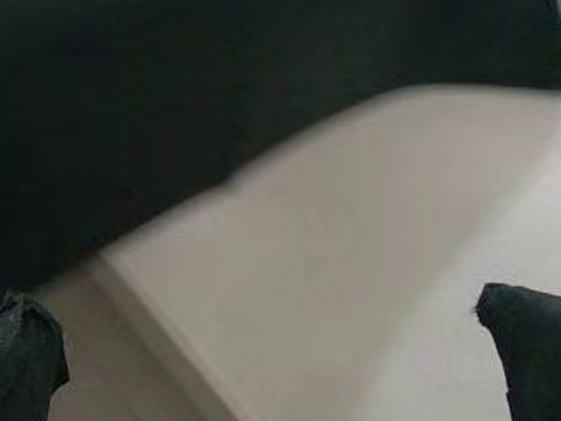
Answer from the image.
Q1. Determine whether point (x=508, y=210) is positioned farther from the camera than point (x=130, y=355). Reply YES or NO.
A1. NO

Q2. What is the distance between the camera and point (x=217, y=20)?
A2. 19.1 centimeters

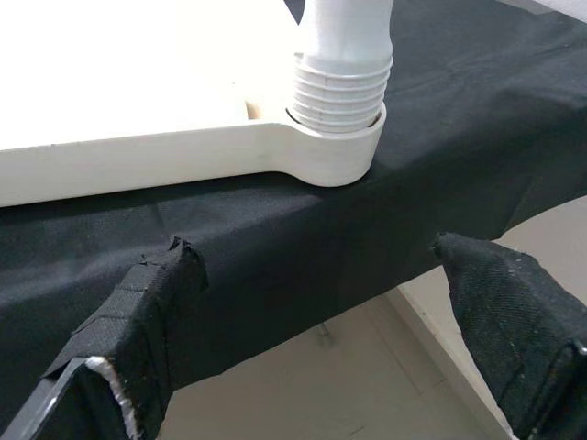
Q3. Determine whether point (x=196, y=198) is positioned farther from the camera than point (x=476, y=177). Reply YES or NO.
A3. NO

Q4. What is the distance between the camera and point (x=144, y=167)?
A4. 19.7 centimeters

